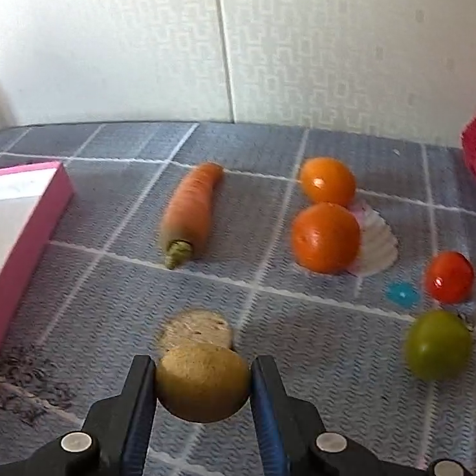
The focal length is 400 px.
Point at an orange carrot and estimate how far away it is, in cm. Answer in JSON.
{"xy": [189, 214], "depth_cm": 23.3}
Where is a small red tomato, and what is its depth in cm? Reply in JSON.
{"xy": [447, 277], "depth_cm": 18.4}
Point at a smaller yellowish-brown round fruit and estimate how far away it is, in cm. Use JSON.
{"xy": [202, 382], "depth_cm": 11.0}
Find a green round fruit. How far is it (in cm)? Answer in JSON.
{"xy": [439, 345], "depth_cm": 15.2}
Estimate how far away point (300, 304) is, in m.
0.211
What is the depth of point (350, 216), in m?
0.204
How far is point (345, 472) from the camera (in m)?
0.067
